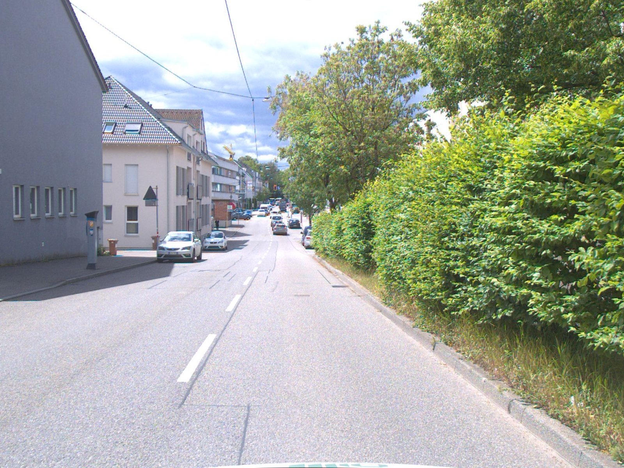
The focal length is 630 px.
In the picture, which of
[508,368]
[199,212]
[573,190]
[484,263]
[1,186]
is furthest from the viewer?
[199,212]

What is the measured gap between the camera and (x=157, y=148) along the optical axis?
153 ft

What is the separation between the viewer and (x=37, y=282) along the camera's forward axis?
57.3ft

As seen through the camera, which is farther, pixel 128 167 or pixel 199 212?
pixel 199 212

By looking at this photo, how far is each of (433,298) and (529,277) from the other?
304cm

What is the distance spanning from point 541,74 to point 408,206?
9.51ft

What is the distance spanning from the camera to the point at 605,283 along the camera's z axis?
4097 mm

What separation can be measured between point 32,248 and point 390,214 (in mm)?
18048

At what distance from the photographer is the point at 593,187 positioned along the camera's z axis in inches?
174

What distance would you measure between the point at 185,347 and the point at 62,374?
197 centimetres

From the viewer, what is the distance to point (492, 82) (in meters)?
10.3

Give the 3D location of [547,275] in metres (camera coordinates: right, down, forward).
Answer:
(2.01, 0.34, 5.38)

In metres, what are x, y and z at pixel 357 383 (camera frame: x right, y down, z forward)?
(0.47, 1.47, 6.50)

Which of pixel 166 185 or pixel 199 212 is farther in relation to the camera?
pixel 199 212

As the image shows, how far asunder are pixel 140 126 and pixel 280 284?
32.7m

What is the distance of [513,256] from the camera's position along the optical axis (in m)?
6.04

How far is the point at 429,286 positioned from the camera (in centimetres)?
867

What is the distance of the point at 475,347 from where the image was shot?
280 inches

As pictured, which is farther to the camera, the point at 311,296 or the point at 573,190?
the point at 311,296

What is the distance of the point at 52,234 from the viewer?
27039mm

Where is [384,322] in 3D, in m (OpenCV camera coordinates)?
(1.27, 1.47, 11.02)

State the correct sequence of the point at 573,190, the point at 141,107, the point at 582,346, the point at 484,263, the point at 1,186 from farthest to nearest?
the point at 141,107 > the point at 1,186 > the point at 484,263 > the point at 582,346 > the point at 573,190

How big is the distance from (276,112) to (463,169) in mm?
26061
